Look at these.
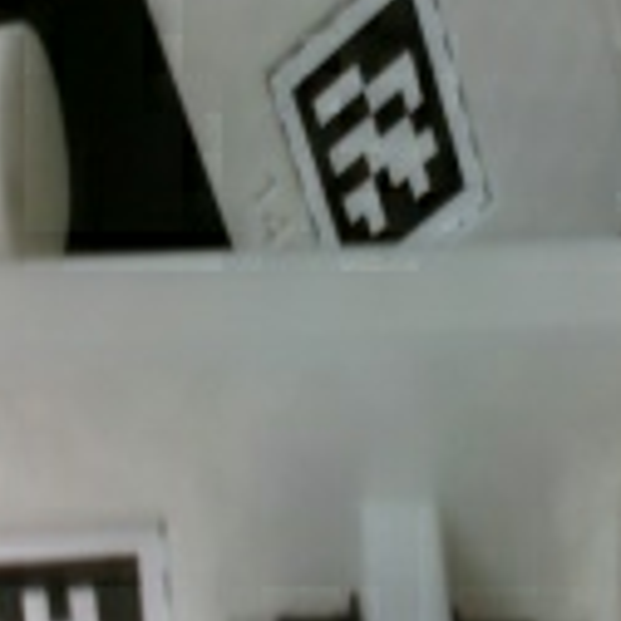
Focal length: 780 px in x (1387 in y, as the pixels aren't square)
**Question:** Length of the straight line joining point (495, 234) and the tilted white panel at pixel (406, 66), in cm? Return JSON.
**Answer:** {"estimate_cm": 2.0}

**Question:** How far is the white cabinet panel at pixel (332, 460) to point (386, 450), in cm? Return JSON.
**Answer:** {"estimate_cm": 0.5}

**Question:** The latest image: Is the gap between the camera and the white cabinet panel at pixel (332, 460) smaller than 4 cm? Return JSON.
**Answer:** {"estimate": false}

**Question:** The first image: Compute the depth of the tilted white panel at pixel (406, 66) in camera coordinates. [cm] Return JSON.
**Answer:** {"estimate_cm": 11.5}

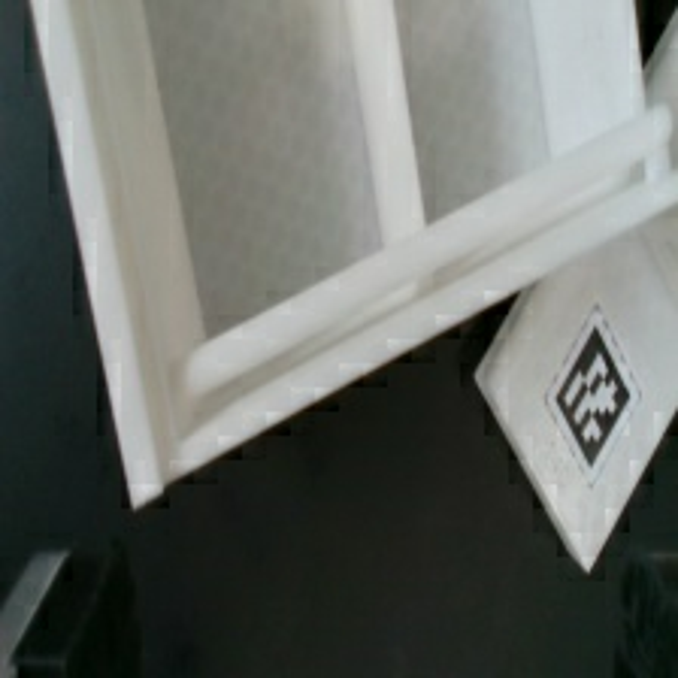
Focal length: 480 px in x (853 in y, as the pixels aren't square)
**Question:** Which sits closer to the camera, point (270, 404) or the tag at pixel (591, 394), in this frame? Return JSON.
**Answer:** {"estimate": "point (270, 404)"}

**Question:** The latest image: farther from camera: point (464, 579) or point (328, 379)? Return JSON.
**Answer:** {"estimate": "point (464, 579)"}

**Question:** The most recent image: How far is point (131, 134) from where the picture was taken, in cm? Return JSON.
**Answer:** {"estimate_cm": 10.9}

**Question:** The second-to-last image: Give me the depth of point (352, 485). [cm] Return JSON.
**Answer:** {"estimate_cm": 7.6}

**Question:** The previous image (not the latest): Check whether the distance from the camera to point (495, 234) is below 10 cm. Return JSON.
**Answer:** {"estimate": false}

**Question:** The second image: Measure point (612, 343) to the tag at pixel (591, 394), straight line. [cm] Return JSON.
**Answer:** {"estimate_cm": 1.2}

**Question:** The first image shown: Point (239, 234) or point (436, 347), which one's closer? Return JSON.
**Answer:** {"estimate": "point (436, 347)"}

